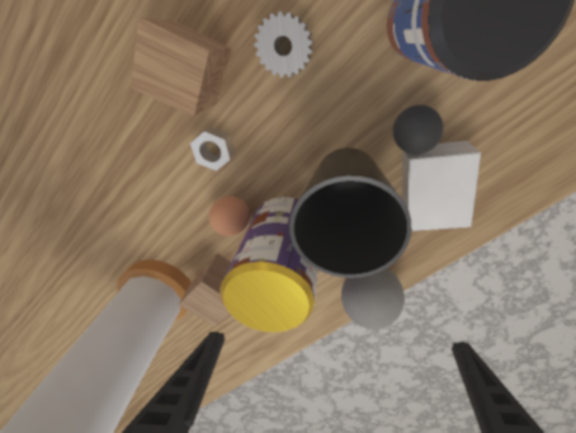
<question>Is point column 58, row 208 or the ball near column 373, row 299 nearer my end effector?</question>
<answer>The ball near column 373, row 299</answer>
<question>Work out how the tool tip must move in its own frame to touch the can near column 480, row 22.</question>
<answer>5.1 cm to the right / 11.4 cm up / 5.6 cm forward</answer>
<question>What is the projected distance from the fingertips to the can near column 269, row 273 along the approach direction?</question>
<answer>8.1 cm</answer>
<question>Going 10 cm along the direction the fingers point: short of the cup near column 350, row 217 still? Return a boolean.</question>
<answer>True</answer>
